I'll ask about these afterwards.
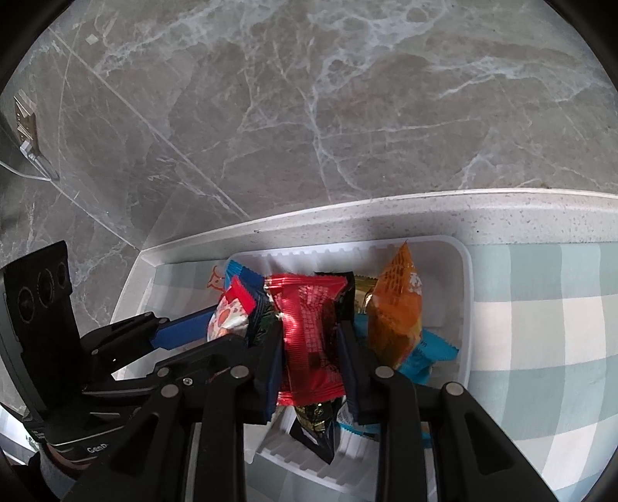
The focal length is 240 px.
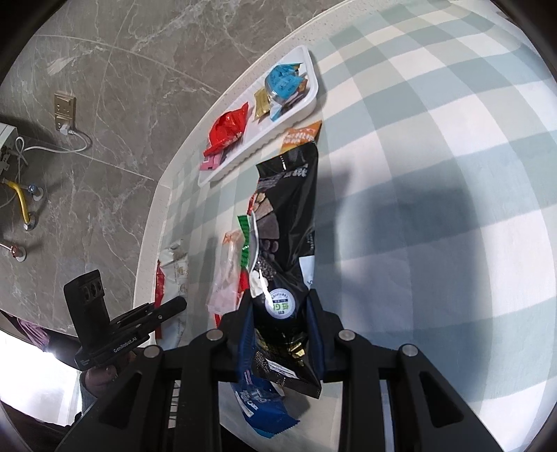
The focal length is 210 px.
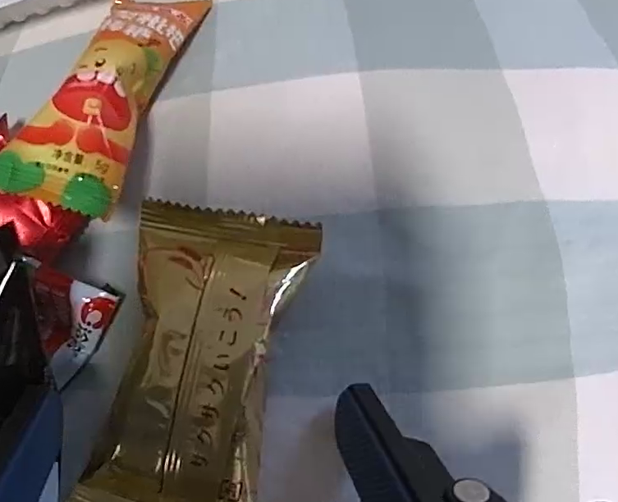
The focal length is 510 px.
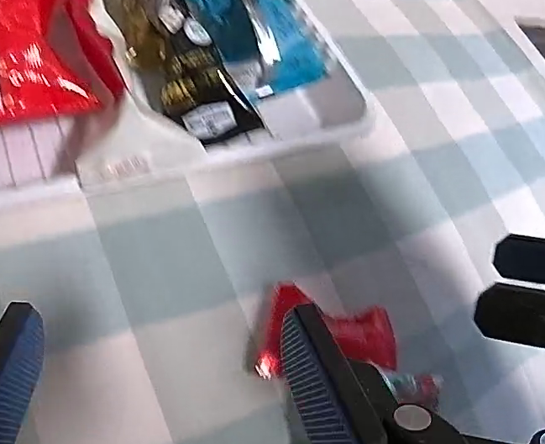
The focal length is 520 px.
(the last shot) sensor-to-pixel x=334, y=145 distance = 13 inches
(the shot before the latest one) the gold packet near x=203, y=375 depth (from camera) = 5 inches
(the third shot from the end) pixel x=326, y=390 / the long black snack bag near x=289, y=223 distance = 5 inches
